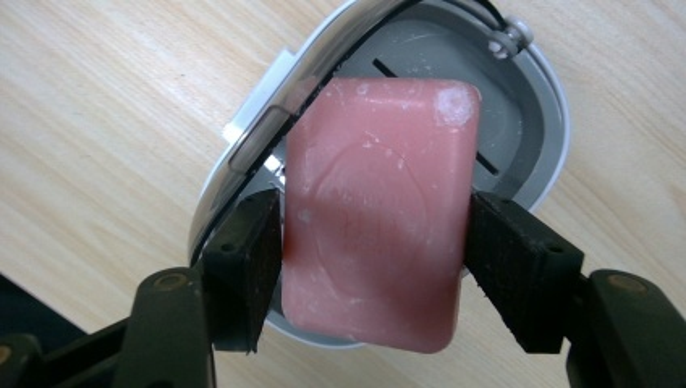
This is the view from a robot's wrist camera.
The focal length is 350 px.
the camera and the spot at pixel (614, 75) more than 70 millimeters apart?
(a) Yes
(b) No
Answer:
(a) Yes
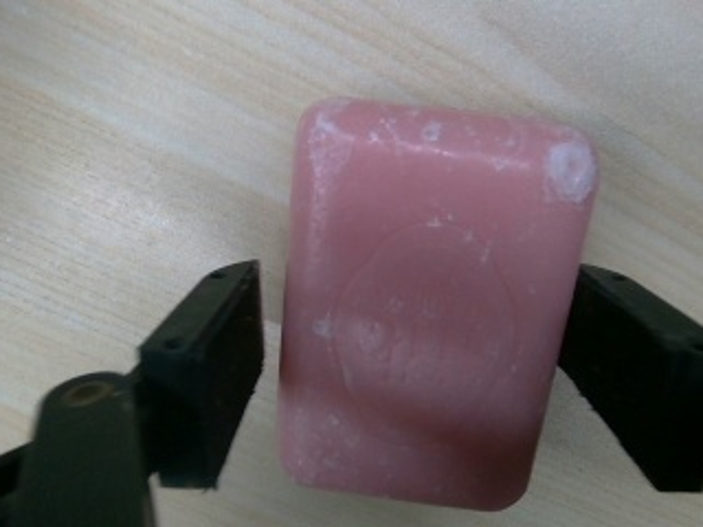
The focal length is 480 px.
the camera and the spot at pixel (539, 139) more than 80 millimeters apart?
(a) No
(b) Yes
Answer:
(a) No
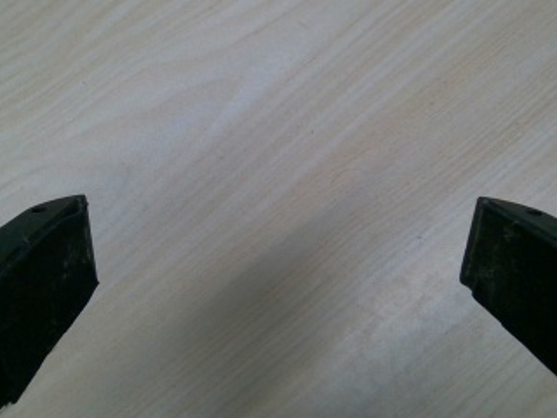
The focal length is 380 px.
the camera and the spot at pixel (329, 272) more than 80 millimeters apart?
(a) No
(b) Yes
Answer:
(b) Yes
